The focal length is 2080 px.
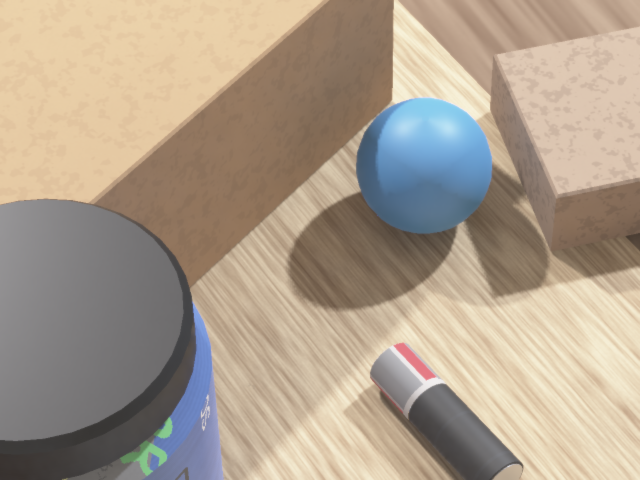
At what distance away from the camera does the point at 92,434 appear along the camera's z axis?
428mm

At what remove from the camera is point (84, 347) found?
44.1 centimetres

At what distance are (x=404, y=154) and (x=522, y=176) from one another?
52mm

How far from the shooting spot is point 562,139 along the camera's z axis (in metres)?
0.61

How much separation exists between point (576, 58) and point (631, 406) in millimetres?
114

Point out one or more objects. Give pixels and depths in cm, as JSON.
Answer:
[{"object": "ball", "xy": [424, 165], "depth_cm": 58.8}]

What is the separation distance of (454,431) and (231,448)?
6.2cm

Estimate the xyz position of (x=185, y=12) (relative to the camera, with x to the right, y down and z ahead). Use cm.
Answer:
(-3.8, -6.4, 58.4)

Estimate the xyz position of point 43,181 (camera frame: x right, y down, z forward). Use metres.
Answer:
(-0.072, -0.015, 0.544)

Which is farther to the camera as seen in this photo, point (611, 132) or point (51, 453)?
point (611, 132)

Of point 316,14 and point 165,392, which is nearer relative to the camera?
point 165,392

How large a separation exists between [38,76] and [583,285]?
0.17 metres

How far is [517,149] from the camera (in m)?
0.62

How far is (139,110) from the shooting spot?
1.836 ft

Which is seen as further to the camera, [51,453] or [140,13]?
[140,13]

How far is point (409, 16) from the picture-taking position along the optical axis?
0.68m

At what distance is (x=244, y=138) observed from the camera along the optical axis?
0.59 meters

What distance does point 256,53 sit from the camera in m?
0.57
